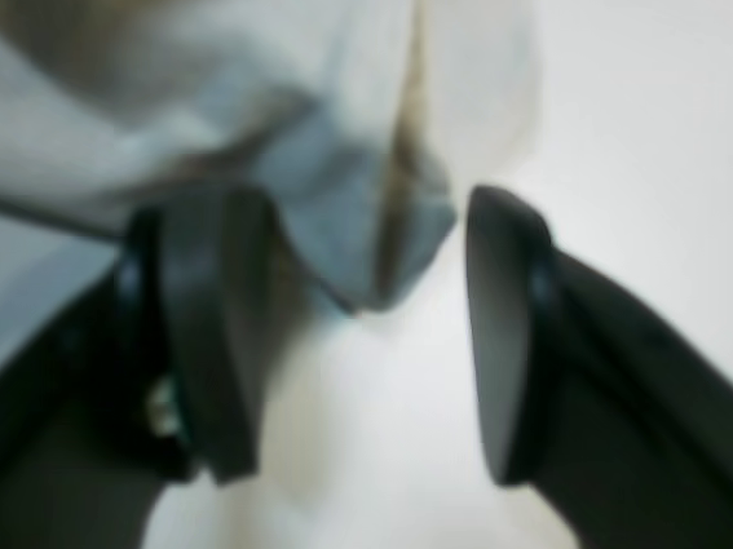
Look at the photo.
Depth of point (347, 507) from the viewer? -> Approximately 0.136 meters.
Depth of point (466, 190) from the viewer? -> Approximately 0.125 meters.
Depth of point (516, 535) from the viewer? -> Approximately 0.149 meters.
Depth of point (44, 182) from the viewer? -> Approximately 0.101 meters.
